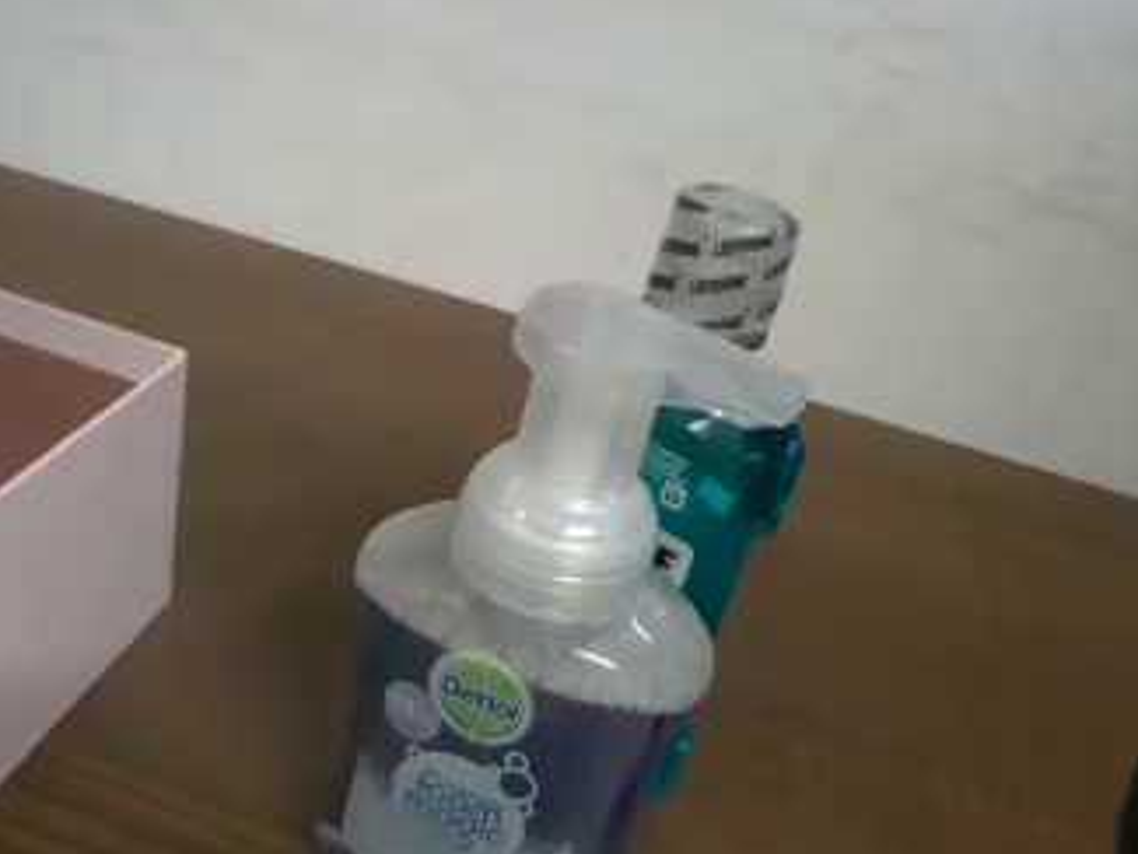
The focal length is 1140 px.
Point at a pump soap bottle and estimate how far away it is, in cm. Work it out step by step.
Location: (540, 656)
Opposite edges: (358, 554), (707, 683)
Apparent size = sqrt((707 - 358)^2 + (683 - 554)^2) = 372 px
Real size: about 8.1 cm
Depth = focal length * real size / apparent size = 1140 * 8.1 / 372 = 24.8 cm
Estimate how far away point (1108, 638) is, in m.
0.48
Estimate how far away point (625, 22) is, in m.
0.57
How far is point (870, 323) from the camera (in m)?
0.60
